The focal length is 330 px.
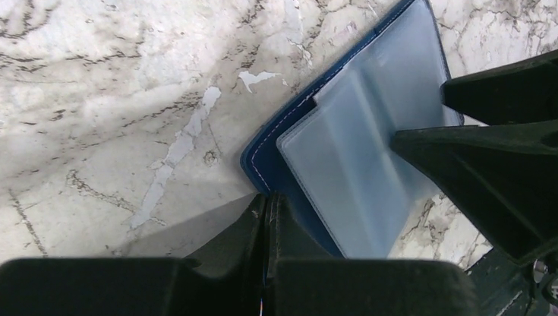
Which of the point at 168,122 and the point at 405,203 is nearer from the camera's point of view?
the point at 168,122

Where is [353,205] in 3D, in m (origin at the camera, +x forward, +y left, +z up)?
(0.175, -0.040, -0.025)

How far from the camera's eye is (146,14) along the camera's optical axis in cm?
12.1

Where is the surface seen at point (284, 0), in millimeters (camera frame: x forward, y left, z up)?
(151, -3, 73)

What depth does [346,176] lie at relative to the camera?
0.171m

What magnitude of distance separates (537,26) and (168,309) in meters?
0.388

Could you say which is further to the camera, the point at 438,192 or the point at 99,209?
the point at 438,192

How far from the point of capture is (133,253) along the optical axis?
4.92 inches

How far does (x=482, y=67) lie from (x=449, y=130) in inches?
5.47

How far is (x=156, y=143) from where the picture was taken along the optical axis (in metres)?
0.126

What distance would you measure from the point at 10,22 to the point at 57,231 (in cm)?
6.7

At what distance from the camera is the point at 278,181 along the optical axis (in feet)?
0.498

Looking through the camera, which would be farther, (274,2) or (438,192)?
(438,192)

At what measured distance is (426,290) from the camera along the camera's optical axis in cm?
3.1

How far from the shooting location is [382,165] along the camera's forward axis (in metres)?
0.187

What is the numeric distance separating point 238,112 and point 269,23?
0.044 m

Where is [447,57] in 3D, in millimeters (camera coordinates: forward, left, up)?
(224, -116, 69)

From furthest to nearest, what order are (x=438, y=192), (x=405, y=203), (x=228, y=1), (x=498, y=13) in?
(x=498, y=13) → (x=438, y=192) → (x=405, y=203) → (x=228, y=1)

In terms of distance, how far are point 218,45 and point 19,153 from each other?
7.9 cm

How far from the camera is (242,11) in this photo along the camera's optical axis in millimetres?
141

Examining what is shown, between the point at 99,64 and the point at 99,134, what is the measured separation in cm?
2.4

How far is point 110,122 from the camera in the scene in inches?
4.62

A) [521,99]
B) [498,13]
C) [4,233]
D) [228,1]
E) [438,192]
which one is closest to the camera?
[4,233]
